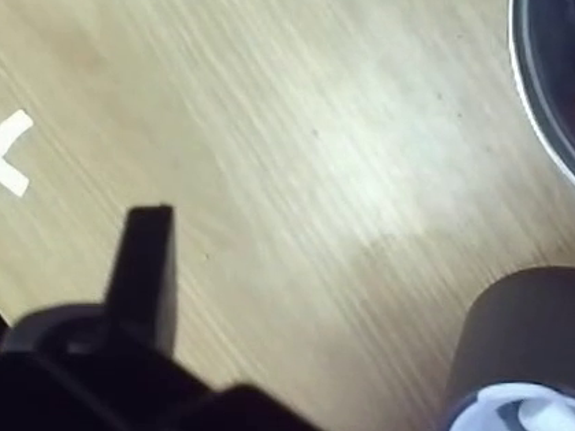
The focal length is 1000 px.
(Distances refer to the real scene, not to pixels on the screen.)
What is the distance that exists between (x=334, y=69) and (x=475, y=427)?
16.2 centimetres

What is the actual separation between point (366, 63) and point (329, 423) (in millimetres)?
202

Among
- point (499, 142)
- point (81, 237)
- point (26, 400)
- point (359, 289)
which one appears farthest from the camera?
point (81, 237)

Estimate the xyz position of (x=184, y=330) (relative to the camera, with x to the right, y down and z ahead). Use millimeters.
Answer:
(-55, 60, 541)

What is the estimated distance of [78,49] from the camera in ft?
1.586

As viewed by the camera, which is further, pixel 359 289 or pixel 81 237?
pixel 81 237

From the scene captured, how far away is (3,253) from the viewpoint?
56.4 centimetres

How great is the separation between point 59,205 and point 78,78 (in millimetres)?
77

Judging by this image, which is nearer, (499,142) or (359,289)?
(499,142)

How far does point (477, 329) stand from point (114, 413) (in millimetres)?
357

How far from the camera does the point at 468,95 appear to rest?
1.395 ft

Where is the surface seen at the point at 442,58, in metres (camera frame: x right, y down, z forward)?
(0.065, -0.067, 0.421)

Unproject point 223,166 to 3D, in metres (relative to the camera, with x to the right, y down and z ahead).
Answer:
(-0.031, -0.024, 0.485)

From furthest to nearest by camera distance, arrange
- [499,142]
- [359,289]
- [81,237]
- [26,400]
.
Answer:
[81,237], [359,289], [499,142], [26,400]

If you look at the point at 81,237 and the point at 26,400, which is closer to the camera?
the point at 26,400

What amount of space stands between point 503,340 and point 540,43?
0.150 meters

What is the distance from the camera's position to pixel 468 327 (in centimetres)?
45.8

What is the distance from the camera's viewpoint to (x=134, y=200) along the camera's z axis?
51.3 cm

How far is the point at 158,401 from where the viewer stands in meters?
0.103

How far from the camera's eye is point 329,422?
53.6 cm

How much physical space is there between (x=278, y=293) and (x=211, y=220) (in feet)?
0.163

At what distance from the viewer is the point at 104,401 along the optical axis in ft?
0.349

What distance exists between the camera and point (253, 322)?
0.523 m
